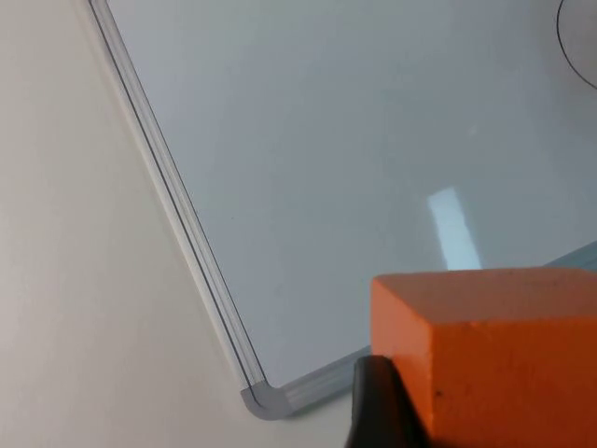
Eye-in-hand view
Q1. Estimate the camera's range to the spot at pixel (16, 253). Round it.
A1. 36 cm

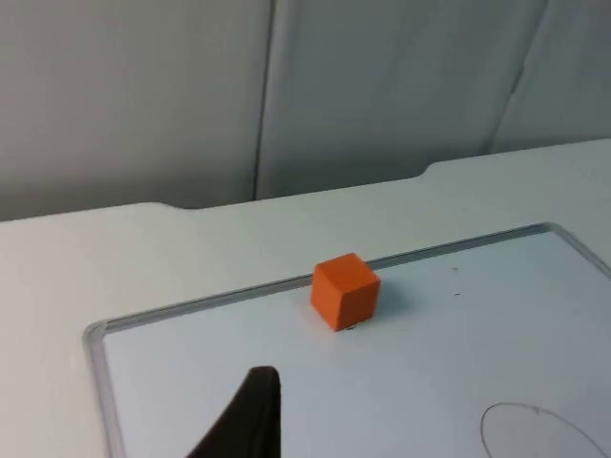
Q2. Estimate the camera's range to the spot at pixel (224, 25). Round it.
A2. 66 cm

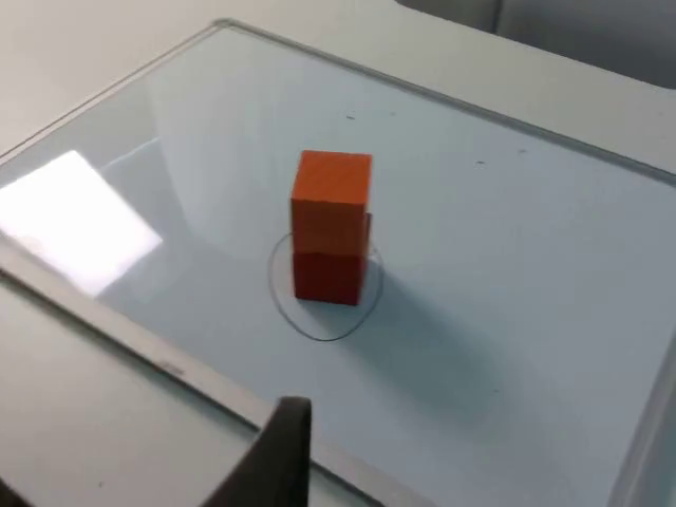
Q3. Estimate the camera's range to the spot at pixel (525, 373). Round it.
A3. 44 cm

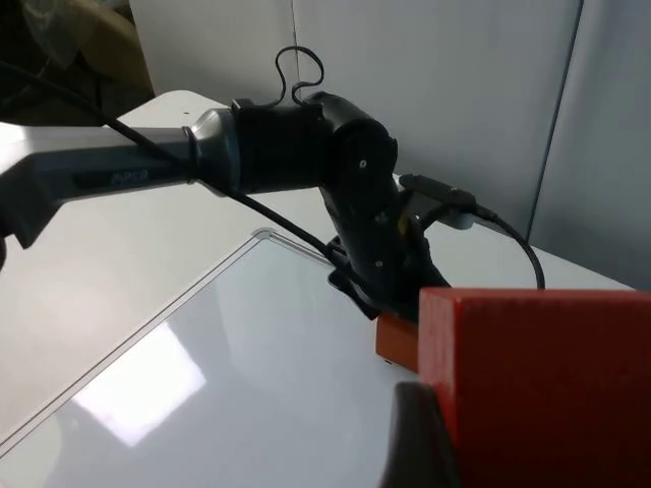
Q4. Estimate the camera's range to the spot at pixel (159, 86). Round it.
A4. 122 cm

